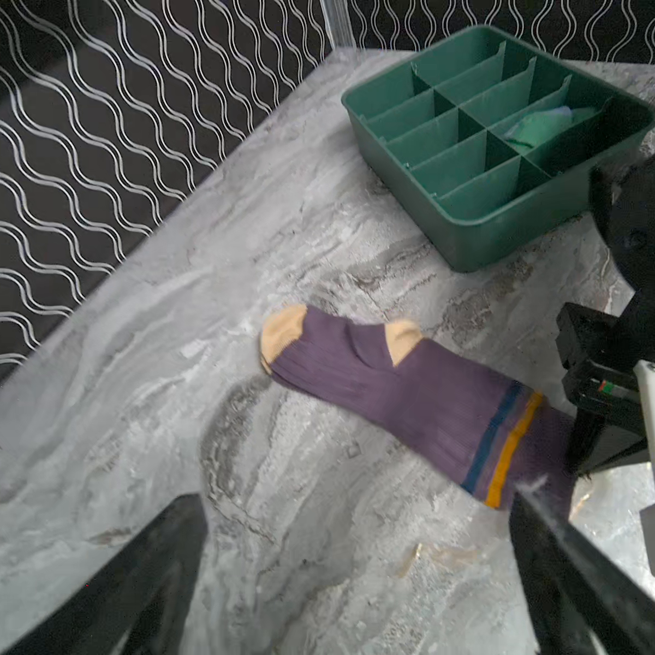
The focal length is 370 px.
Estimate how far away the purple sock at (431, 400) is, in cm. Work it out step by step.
Real size: about 32.8 cm
Opposite edges: (280, 312), (574, 485)
Apparent size = sqrt((574 - 280)^2 + (485 - 312)^2) = 341 px
Depth = focal length * real size / apparent size = 370 * 32.8 / 341 = 35.6 cm
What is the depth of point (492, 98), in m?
0.478
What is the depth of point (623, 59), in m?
0.575
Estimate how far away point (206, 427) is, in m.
0.390
